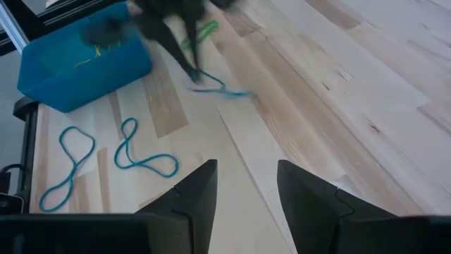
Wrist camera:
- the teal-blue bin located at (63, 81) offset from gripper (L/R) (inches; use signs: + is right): -9.6
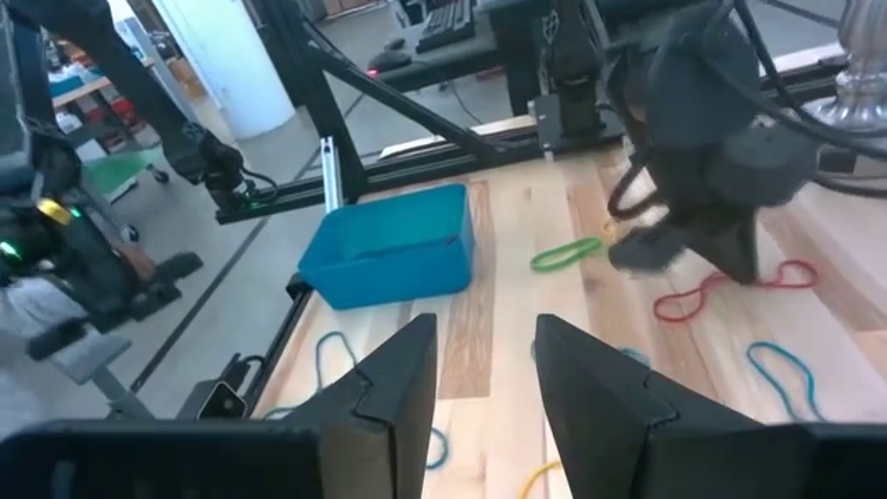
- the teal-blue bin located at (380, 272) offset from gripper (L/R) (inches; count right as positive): -3.1
